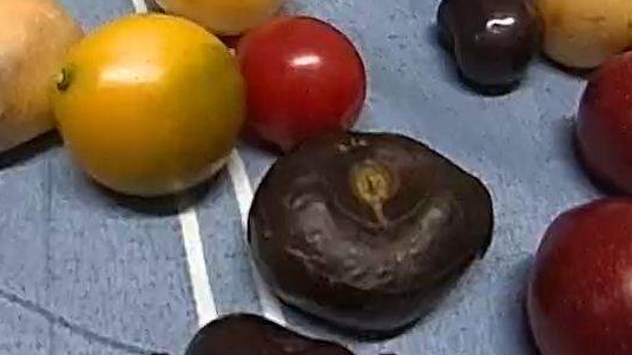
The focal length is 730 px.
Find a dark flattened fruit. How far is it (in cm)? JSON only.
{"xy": [368, 232], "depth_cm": 13.4}
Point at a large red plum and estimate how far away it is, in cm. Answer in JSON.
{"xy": [625, 300], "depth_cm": 12.0}
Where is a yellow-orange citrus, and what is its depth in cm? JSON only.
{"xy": [150, 105], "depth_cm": 13.6}
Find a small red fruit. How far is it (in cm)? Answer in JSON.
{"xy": [301, 81], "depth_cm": 15.5}
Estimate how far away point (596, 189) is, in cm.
17.6
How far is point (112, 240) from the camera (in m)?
0.149
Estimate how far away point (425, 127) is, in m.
0.182
